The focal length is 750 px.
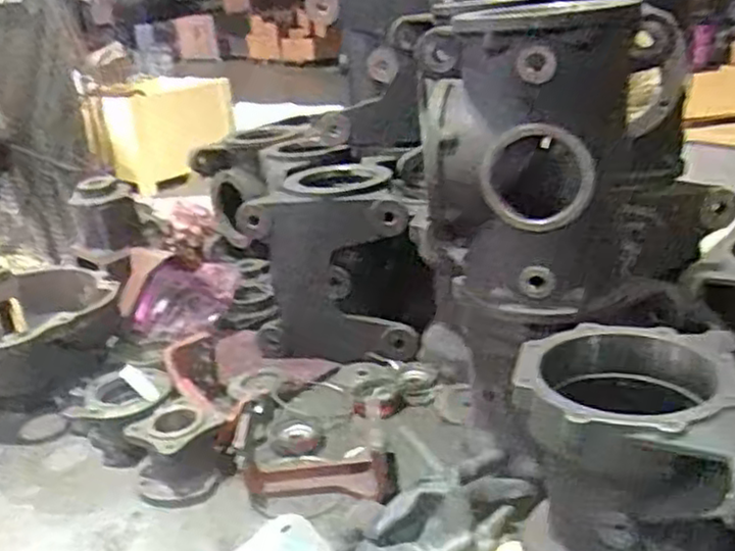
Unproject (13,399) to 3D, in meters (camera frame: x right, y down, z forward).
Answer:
(-0.496, 0.174, 1.034)

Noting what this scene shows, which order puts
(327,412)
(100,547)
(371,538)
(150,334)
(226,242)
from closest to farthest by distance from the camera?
(371,538)
(100,547)
(327,412)
(150,334)
(226,242)

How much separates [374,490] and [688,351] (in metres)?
0.366

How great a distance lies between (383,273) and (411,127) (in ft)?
0.843

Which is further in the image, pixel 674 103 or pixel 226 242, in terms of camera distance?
pixel 226 242

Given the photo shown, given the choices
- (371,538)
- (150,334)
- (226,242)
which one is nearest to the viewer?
(371,538)

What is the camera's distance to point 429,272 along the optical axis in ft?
3.436

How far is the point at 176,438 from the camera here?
0.869 meters

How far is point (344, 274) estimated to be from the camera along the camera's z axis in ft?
3.637

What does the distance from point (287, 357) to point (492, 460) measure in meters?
0.440

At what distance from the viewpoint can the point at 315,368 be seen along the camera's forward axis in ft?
3.706

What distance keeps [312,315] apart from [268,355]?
98mm

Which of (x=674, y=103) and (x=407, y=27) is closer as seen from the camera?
(x=674, y=103)

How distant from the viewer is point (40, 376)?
3.362 ft

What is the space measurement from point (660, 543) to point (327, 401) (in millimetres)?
525

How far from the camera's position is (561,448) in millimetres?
599

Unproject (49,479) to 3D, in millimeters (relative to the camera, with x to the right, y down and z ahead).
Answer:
(-403, 258, 935)

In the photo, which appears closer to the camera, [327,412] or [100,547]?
[100,547]

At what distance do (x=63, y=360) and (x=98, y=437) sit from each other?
0.122 metres

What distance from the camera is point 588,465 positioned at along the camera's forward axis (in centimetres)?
59.6

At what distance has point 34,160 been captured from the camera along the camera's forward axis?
1.564 metres

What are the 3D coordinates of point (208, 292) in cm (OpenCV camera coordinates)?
(-26.9, 2.9, 126.3)

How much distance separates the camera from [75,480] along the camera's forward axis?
3.030 ft
